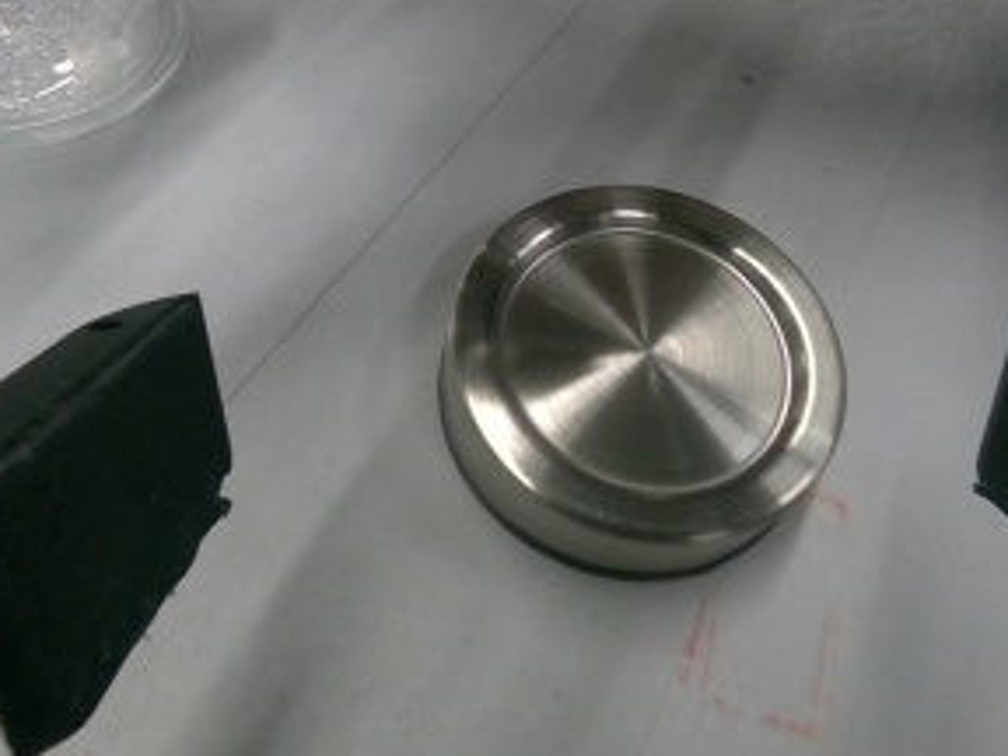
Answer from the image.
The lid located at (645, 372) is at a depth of 13.4 cm.
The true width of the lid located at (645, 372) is 7.0 cm.
